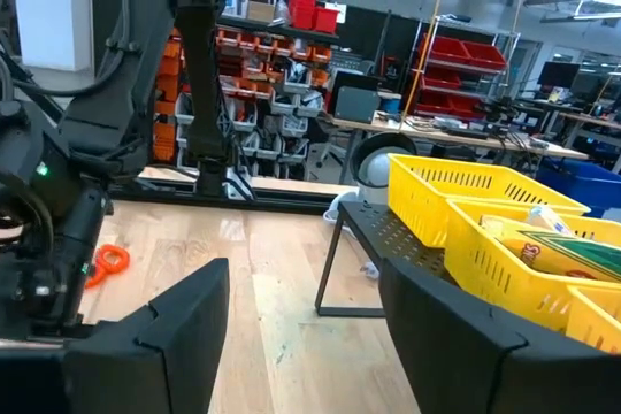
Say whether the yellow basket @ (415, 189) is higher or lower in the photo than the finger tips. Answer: Higher
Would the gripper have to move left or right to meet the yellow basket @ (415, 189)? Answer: Right
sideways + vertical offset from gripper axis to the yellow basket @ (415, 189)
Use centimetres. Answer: Right: 12.6cm and down: 4.7cm
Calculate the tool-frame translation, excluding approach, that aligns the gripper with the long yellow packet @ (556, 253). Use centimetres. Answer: Right: 16.0cm and down: 4.5cm
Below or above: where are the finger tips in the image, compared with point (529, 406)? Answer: Above
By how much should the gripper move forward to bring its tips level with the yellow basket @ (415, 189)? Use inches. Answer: 9.1in
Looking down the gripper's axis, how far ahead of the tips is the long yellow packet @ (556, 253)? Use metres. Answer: 0.098m
